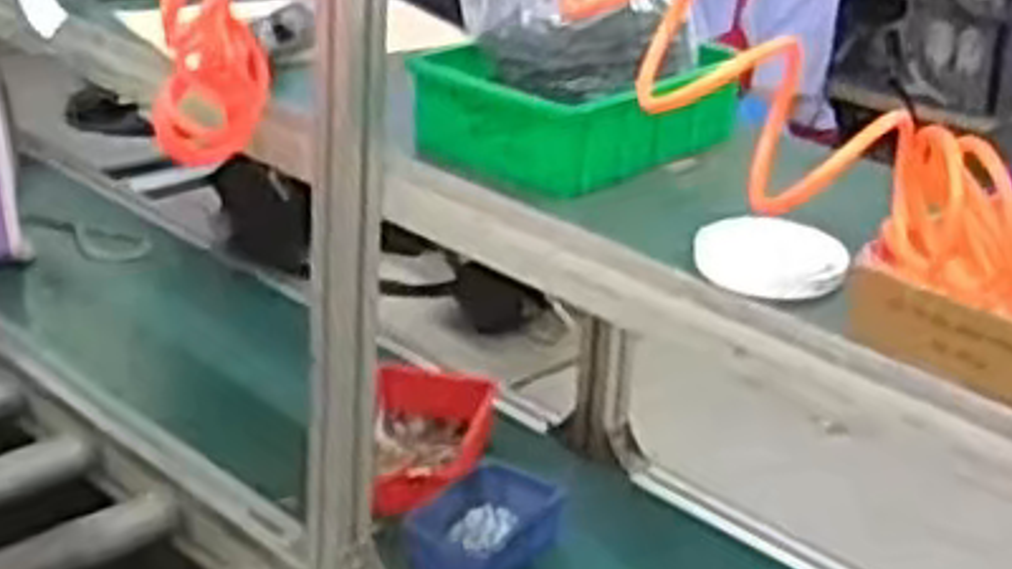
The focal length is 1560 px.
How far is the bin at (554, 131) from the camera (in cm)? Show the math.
Edge pixels: (409, 75), (738, 125)
Real size ≈ 27.0 cm
Size in the image = √((738 − 409)² + (125 − 75)²) = 333 px
Distance = focal length × real size / size in the image = 1560 × 27.0 / 333 = 126.5 cm
